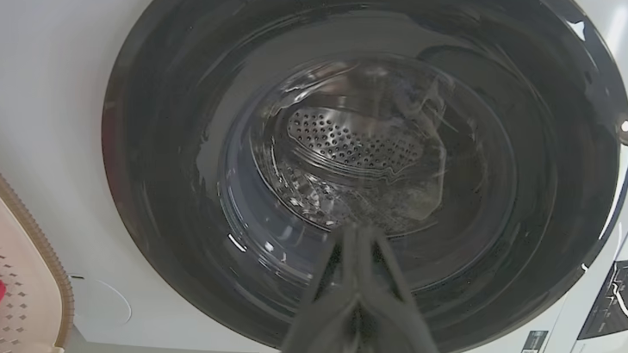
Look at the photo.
How far does the camera sit from pixel (x=354, y=53)? Give it in cm. Round it. Write numbers in words.
Answer:
Thirty-five centimetres
what is distance of pixel (x=581, y=28) to the camera
Give it in cm. Round it. Write numbers in words.
Answer:
Twenty-eight centimetres
In terms of distance to the camera, which is greater: pixel (x=264, y=335) or pixel (x=153, y=94)?
Answer:
Pixel (x=264, y=335)
